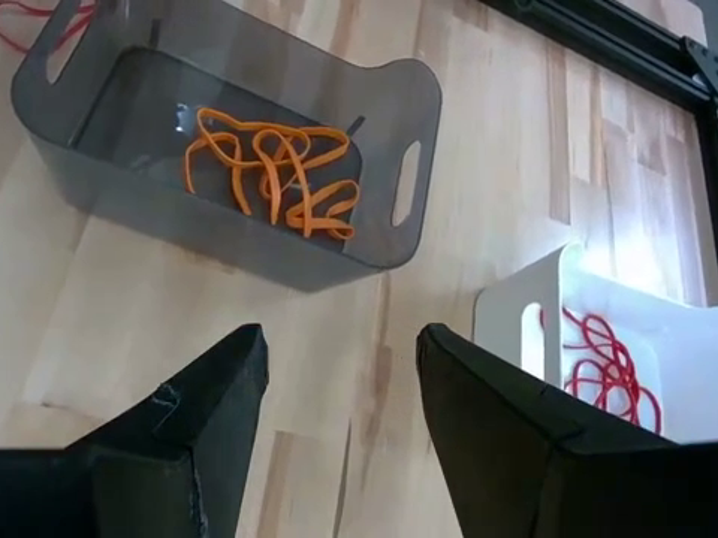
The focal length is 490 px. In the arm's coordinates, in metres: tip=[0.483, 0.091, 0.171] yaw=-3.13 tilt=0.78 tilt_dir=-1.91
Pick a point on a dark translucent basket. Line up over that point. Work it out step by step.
Dark translucent basket: pixel (174, 57)
Spot straight below the gripper: (221, 410)
Error right in the picture ≈ -0.046 m
Error up in the picture ≈ 0.219 m
Picture right, in the arm's axes = (cos(yaw), sin(yaw)) = (cos(-3.13), sin(-3.13)) = (-1.000, -0.012)
Picture up, in the arm's axes = (-sin(yaw), cos(yaw)) = (0.012, -1.000)
Move = error right × picture right + error up × picture up = -0.046 × (-1.000, -0.012) + 0.219 × (0.012, -1.000) = (0.049, -0.218) m
Goal = tip + move = (0.483, 0.091) + (0.049, -0.218) = (0.532, -0.127) m
Length of the move = √(0.049² + (-0.218)²) = 0.223 m
Lined up to begin with (within 0.02 m)? 0.223 ≥ 0.02, so no
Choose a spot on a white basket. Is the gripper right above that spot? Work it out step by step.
White basket: pixel (696, 345)
Spot straight below the gripper: (221, 410)
Error right in the picture ≈ 0.351 m
Error up in the picture ≈ 0.052 m
Picture right, in the arm's axes = (cos(yaw), sin(yaw)) = (cos(-3.13), sin(-3.13)) = (-1.000, -0.012)
Picture up, in the arm's axes = (-sin(yaw), cos(yaw)) = (0.012, -1.000)
Move = error right × picture right + error up × picture up = 0.351 × (-1.000, -0.012) + 0.052 × (0.012, -1.000) = (-0.350, -0.056) m
Goal = tip + move = (0.483, 0.091) + (-0.350, -0.056) = (0.133, 0.035) m
Length of the move = √((-0.350)² + (-0.056)²) = 0.354 m
Lined up (within 0.02 m)? 0.354 ≥ 0.02, so no
